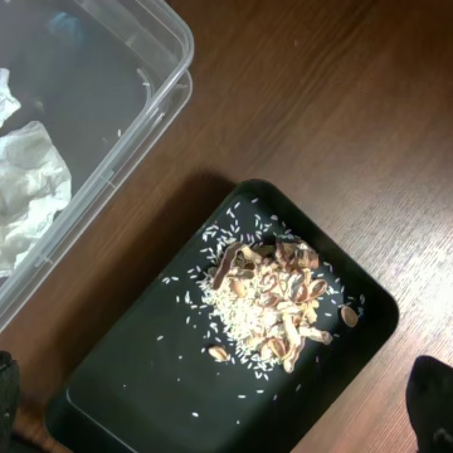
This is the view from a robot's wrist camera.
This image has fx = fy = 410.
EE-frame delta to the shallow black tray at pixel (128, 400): left by 7.5 cm, down by 22.6 cm, forward by 19.7 cm
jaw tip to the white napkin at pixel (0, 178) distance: 29.3 cm
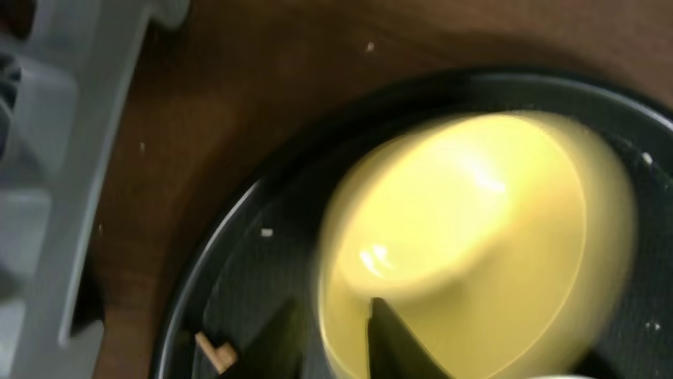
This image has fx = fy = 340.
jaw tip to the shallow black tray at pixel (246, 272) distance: 9.7 cm
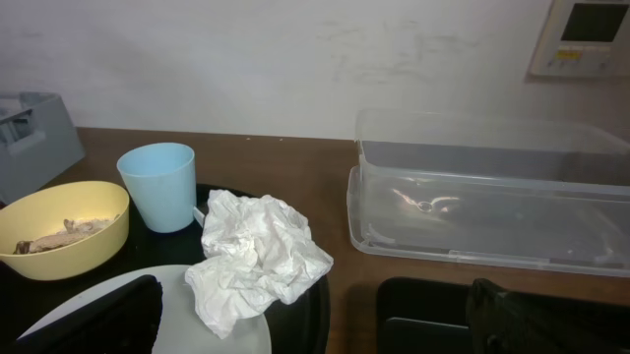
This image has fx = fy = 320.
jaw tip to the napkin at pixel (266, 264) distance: 18.4 cm
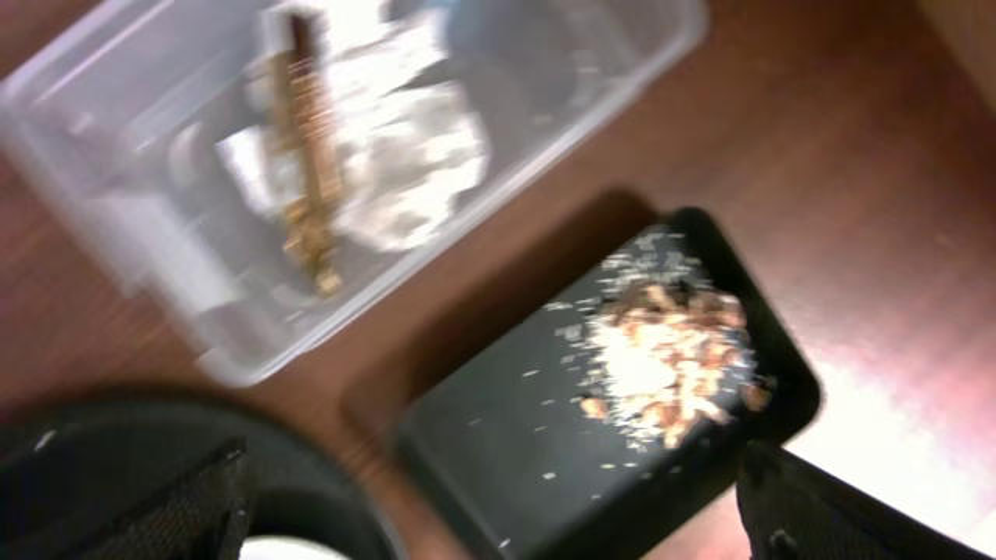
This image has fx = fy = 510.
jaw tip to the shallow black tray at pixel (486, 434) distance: 28.9 cm
